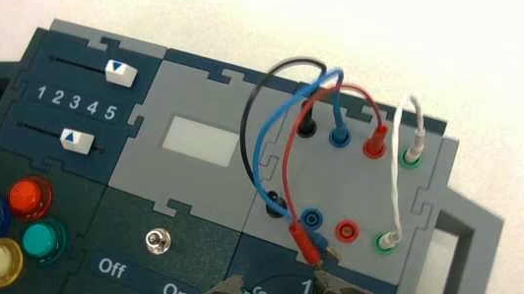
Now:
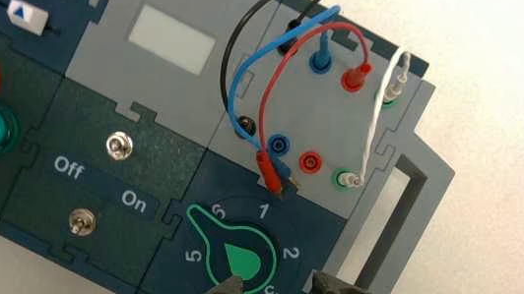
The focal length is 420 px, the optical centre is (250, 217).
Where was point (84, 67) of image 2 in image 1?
[124, 176]
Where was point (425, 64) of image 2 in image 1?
[443, 123]
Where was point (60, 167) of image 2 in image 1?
[104, 269]
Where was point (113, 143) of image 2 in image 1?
[152, 238]
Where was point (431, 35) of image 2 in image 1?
[447, 107]
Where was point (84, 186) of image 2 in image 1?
[126, 284]
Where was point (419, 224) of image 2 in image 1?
[478, 281]
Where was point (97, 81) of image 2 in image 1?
[136, 185]
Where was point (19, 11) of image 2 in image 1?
[69, 136]
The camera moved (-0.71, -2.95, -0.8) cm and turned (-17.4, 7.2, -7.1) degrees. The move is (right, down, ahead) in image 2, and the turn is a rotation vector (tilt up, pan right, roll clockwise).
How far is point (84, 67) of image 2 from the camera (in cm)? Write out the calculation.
Match in image 1: (124, 176)
Lens distortion: small
With the camera's turn undone = (124, 176) rotated by (17.4, -7.2, 7.1) degrees = (65, 12)
Disparity in y = 12 - 67 = -55 px
Pixels from centre = 12 - 217 = -205 px
Depth = (focal length × move down - pixels from centre × move ahead) / disparity = (420 × (-2.95) - (-205) × (-0.8)) / (-55) = (-1239 - 164) / (-55) = -1403 / (-55) = 25.5 cm
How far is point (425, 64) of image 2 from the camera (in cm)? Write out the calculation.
Match in image 1: (443, 123)
Lens distortion: small
With the camera's turn undone = (443, 123) rotated by (17.4, -7.2, 7.1) degrees = (418, 9)
Disparity in y = 9 - 64 = -55 px
Pixels from centre = 9 - 217 = -208 px
Depth = (focal length × move down - pixels from centre × move ahead) / disparity = (420 × (-2.95) - (-208) × (-0.8)) / (-55) = (-1239 - 166.4) / (-55) = -1405.4 / (-55) = 25.6 cm
